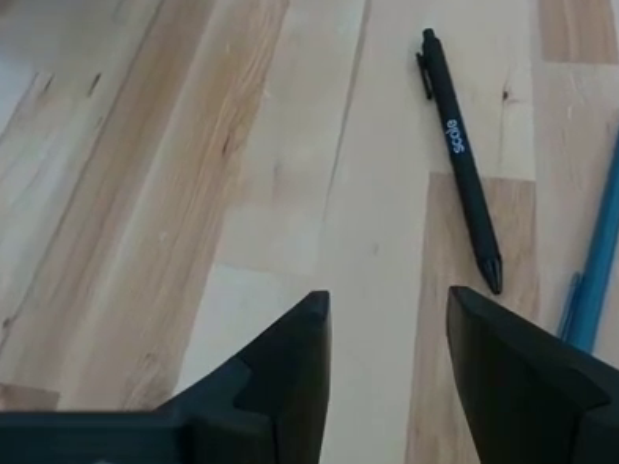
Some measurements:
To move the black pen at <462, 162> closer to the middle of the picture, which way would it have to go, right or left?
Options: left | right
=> left
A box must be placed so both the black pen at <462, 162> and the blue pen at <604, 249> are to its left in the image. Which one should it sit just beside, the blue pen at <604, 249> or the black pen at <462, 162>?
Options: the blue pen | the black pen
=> the blue pen
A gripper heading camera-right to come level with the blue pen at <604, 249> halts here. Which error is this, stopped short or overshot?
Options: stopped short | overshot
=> stopped short
